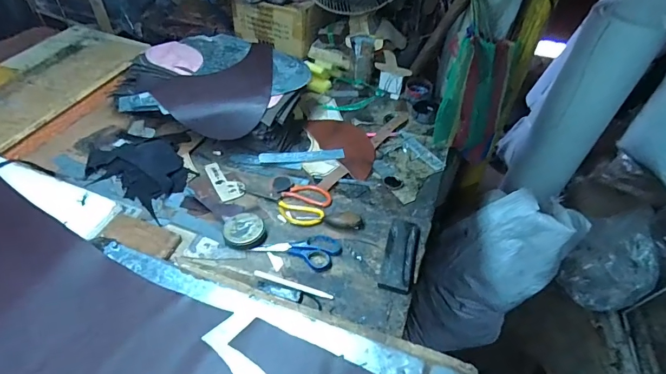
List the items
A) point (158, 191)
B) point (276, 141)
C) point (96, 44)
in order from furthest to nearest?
point (96, 44) → point (276, 141) → point (158, 191)

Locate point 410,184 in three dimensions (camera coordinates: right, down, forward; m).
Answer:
(0.170, -0.005, 0.876)

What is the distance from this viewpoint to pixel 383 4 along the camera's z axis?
112.7cm

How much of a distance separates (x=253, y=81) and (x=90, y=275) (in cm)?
51.4

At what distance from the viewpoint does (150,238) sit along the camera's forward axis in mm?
724

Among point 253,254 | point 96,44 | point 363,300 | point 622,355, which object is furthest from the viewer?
point 622,355

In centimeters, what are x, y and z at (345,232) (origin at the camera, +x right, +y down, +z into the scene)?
(2.4, 8.7, 75.9)

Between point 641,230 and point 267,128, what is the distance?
1351mm

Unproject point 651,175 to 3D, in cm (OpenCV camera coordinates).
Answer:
(117.0, -4.1, 145.9)

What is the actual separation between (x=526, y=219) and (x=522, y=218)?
12 mm

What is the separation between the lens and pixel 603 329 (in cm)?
147.5

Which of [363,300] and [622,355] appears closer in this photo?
[363,300]

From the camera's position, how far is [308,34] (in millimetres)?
1155

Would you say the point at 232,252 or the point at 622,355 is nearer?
the point at 232,252

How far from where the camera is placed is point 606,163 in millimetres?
1612

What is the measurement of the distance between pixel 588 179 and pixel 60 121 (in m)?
1.899

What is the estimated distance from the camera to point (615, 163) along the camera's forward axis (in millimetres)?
1580

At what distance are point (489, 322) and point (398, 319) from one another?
0.750 metres

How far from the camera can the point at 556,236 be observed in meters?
1.067

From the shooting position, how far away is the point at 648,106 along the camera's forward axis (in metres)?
1.465

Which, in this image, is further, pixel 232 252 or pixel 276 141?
pixel 276 141

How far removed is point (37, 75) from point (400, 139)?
3.031ft

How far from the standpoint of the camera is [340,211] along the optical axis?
796 millimetres
